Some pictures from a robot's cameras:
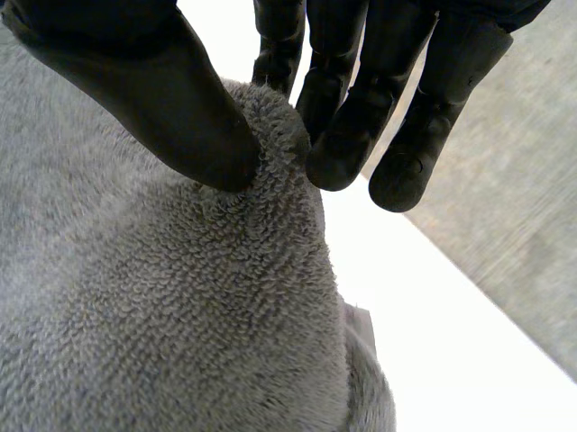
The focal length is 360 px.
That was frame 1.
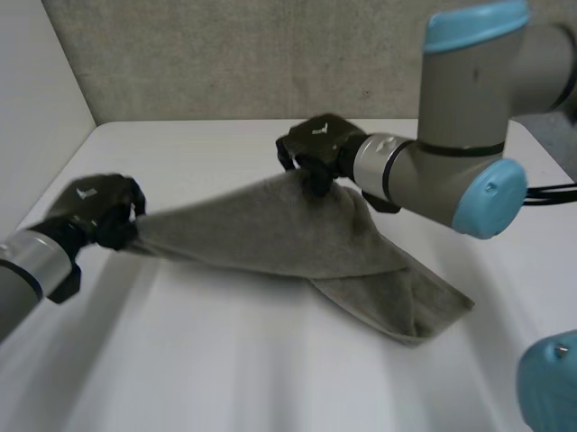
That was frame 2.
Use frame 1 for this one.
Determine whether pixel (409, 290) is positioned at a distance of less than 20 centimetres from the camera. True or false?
False
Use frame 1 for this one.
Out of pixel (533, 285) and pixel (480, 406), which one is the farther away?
pixel (533, 285)
